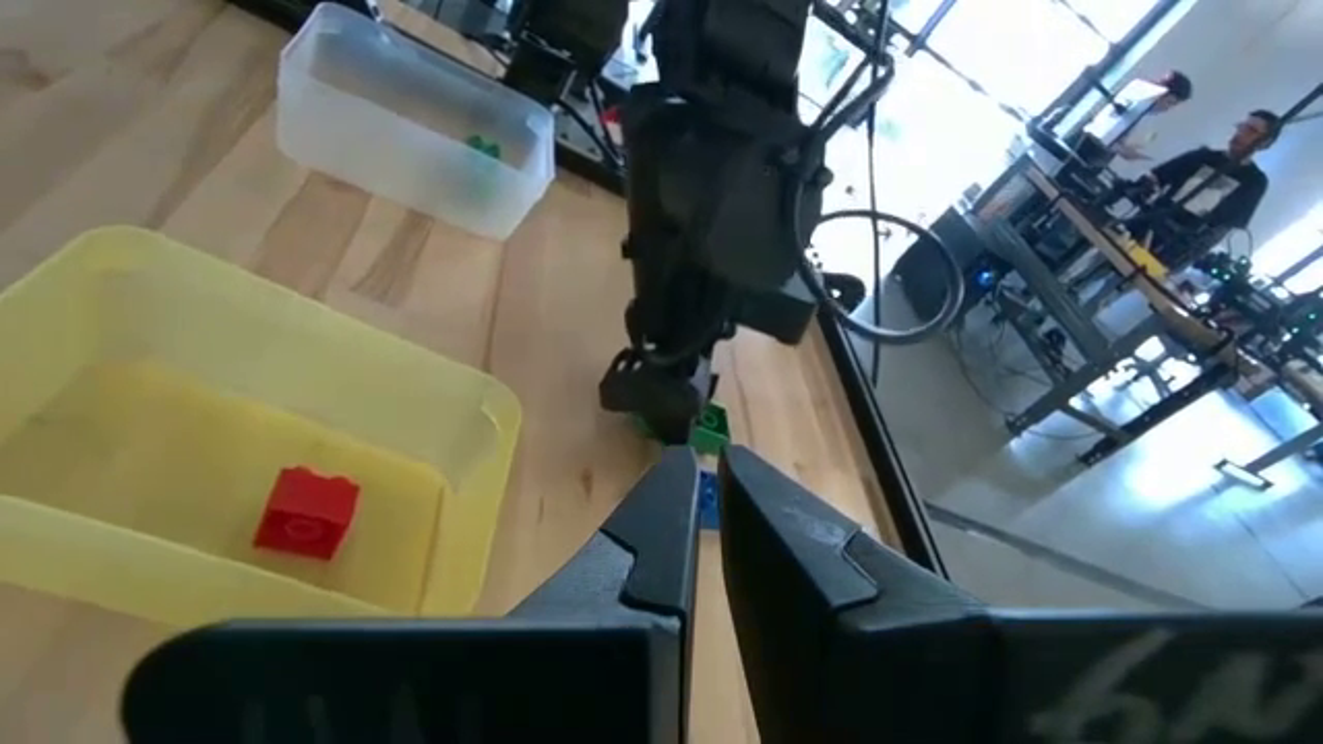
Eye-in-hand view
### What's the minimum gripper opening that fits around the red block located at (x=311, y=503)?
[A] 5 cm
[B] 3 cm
[B]

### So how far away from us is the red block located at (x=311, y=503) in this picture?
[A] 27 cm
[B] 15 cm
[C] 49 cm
[A]

